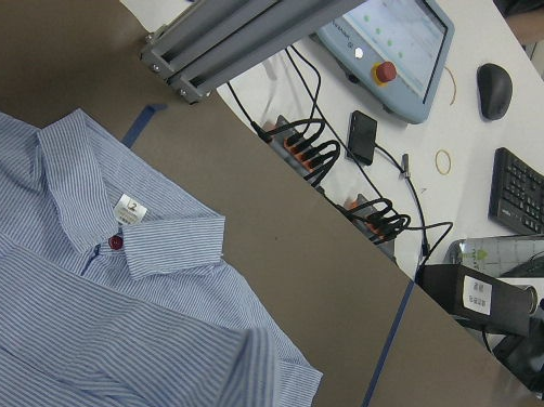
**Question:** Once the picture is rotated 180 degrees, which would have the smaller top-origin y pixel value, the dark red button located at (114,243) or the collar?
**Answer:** The dark red button

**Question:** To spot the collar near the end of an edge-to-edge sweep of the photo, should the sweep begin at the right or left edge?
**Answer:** Right

